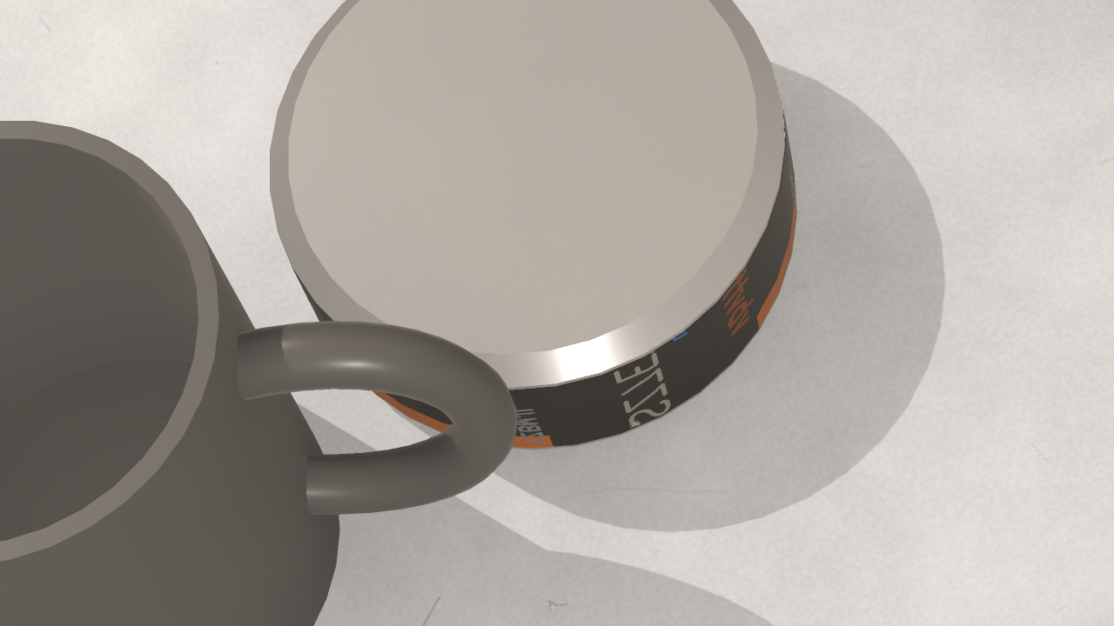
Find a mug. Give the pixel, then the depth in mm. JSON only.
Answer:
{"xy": [229, 437], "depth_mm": 488}

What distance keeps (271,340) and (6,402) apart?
0.313 feet

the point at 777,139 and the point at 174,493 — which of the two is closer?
the point at 174,493

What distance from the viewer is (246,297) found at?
577 mm

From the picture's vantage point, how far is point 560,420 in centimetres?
54.2

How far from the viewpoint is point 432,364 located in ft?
1.607

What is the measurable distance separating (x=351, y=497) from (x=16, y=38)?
0.409 feet

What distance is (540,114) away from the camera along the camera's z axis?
1.785ft

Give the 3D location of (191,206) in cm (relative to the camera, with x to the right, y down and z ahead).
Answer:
(-6.4, -1.9, 58.6)

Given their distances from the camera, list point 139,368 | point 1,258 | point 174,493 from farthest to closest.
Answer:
1. point 139,368
2. point 1,258
3. point 174,493

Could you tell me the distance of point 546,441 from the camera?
551mm

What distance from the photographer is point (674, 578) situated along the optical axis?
1.791ft

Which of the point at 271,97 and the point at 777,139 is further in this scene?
the point at 271,97

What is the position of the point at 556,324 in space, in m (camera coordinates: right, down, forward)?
(0.000, 0.002, 0.529)

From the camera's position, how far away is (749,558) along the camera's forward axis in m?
0.545

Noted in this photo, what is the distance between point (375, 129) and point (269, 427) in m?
0.063

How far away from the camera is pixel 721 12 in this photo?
548mm

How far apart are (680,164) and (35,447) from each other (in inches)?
4.78
